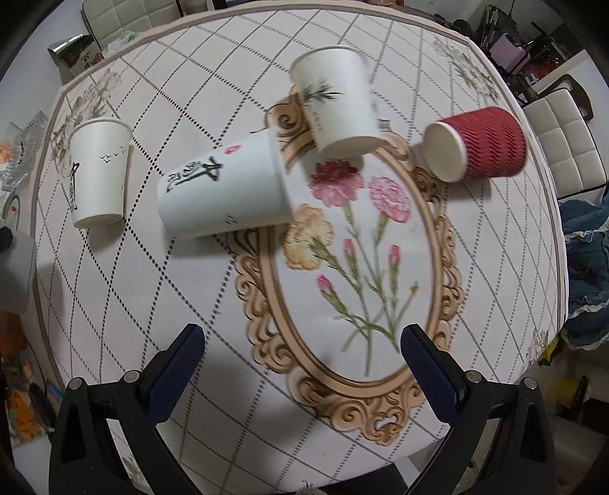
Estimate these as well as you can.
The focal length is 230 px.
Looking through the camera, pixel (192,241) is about 18.5 cm away.
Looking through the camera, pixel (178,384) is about 7.5 cm away.
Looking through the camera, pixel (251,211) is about 13.7 cm away.
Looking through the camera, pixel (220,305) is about 18.5 cm away.
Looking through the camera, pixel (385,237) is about 20.0 cm away.
